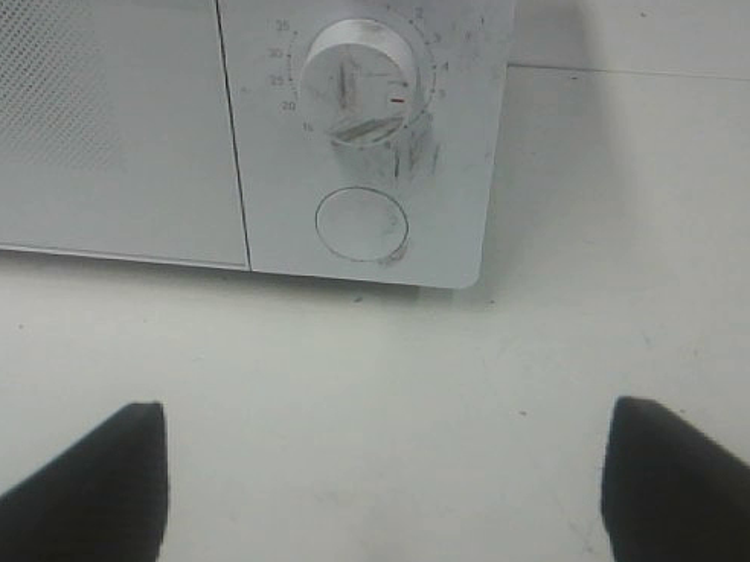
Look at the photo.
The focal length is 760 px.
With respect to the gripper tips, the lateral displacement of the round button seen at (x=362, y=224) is 6 mm to the left.
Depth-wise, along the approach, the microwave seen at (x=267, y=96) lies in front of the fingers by 164 mm.
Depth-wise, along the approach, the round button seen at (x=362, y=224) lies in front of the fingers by 175 mm.
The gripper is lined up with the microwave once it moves 38 mm to the left and 30 mm up.
